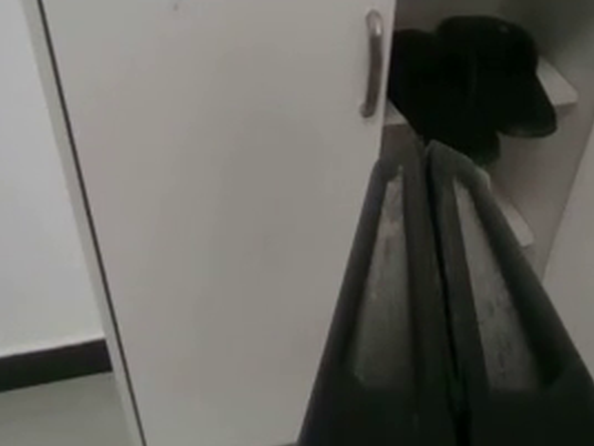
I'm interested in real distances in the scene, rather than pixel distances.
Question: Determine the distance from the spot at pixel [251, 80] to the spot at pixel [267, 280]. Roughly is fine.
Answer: ~18 cm

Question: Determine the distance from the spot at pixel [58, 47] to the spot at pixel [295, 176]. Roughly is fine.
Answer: ~17 cm

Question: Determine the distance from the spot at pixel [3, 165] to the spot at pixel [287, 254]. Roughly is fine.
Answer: ~32 cm

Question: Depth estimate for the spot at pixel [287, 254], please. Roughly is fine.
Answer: ~55 cm

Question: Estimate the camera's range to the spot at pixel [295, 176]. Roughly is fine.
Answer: ~50 cm

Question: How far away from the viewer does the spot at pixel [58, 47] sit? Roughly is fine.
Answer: ~39 cm

